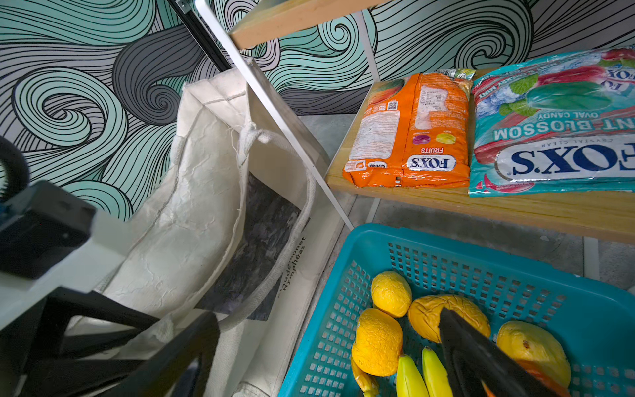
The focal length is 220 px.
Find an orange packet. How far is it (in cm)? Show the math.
Pixel: (412, 132)
Edge pixels: (357, 127), (468, 129)
Size in the image = sqrt((468 - 357)^2 + (129 - 127)^2) = 111 px
Physical size ≈ 12.2 cm
Depth = focal length * physical size / size in the image = 220 * 12.2 / 111 = 24.2 cm
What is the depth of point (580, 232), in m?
0.163
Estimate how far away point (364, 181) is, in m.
0.258
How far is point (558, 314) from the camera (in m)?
0.212
